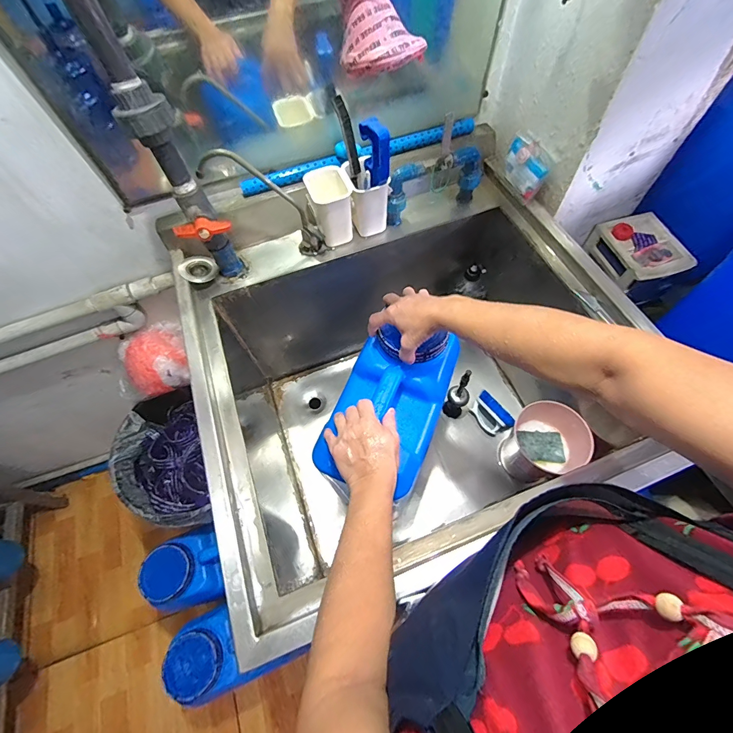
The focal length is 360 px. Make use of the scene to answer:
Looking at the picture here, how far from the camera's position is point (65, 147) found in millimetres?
567

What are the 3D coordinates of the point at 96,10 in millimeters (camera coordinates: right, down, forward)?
(-305, -401, 410)

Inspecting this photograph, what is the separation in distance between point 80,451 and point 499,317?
1440 mm

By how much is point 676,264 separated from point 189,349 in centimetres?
94.7

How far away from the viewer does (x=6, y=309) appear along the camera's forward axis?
0.73 metres

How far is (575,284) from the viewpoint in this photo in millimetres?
649

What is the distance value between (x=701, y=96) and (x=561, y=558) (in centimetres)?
80.4

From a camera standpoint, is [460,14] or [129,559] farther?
[129,559]

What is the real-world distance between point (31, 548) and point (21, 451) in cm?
40.2

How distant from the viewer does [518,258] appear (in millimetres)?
794

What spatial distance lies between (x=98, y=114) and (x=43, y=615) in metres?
1.44

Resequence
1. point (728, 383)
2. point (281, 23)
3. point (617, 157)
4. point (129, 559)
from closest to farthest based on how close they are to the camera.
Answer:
1. point (728, 383)
2. point (617, 157)
3. point (281, 23)
4. point (129, 559)

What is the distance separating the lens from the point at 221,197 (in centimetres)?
69.2

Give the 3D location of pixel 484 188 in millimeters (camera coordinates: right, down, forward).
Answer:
(258, -388, 794)

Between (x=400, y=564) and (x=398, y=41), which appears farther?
(x=400, y=564)

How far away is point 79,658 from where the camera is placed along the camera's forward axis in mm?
1080

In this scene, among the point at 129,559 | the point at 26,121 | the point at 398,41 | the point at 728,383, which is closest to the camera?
the point at 728,383

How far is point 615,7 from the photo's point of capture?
0.49 meters

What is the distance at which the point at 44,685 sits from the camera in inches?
41.54

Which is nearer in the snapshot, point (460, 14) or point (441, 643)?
point (441, 643)

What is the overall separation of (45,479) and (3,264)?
85.6 cm

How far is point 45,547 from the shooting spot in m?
1.25

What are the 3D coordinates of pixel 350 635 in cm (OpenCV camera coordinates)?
(-1.4, 23.7, 31.9)
